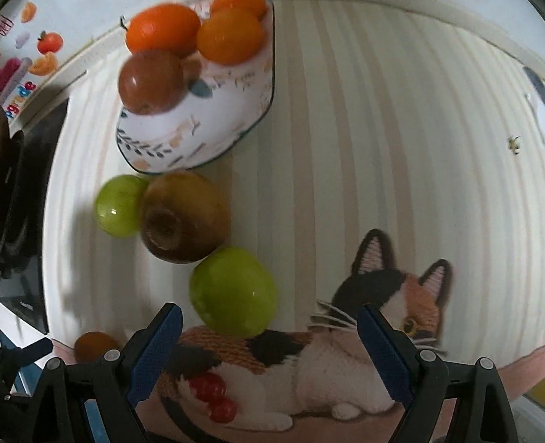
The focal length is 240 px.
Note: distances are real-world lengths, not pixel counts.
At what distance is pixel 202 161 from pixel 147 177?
7.1 centimetres

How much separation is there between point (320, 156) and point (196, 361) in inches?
8.02

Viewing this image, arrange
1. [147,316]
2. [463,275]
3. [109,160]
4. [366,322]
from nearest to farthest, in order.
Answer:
[366,322], [463,275], [147,316], [109,160]

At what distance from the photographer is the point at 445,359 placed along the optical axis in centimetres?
14.3

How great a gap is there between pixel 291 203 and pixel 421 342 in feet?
0.530

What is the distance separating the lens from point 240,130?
0.169 metres

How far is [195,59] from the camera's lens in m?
0.210

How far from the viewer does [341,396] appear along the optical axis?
0.152 m

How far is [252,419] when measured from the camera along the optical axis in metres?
0.158

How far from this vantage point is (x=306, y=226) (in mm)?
177

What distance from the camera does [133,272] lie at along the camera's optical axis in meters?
0.193

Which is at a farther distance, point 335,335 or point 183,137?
point 183,137

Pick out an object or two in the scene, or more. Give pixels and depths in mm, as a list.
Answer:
- fruit bowl (209,126): 191 mm

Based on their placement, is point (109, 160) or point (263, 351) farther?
point (109, 160)

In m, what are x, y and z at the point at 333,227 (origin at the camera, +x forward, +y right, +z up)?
(0.174, 0.046, -0.005)

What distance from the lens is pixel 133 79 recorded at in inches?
6.02

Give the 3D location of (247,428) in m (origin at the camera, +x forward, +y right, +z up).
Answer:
(0.156, -0.023, -0.192)

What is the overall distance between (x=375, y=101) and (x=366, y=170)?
7.3cm
